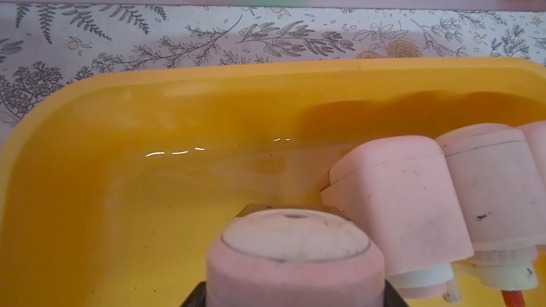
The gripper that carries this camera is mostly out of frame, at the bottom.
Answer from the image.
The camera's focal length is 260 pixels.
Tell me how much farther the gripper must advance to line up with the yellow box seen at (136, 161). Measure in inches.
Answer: 4.0 in
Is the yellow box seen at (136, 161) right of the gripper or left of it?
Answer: Left
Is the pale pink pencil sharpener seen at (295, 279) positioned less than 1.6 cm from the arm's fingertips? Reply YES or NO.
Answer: NO
